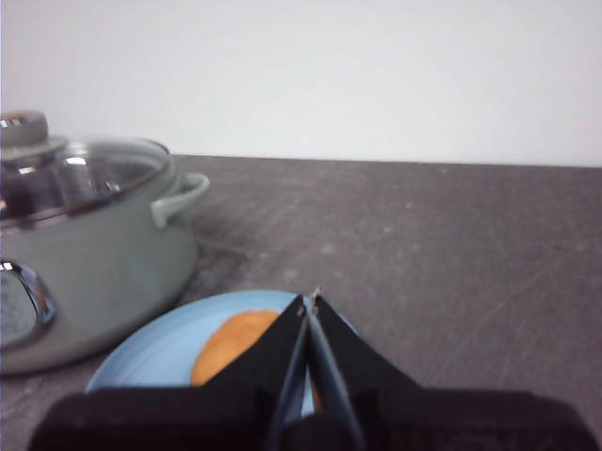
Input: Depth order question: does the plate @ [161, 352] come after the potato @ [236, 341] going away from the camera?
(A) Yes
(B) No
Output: (A)
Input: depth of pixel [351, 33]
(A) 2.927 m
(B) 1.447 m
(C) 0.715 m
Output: (C)
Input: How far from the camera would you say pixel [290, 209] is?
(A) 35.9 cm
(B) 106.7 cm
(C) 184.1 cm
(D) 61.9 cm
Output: (D)
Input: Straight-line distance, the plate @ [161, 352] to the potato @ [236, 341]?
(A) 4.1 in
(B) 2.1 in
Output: (A)
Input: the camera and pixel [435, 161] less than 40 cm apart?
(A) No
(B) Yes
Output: (A)
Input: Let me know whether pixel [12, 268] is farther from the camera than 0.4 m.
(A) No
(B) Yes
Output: (A)
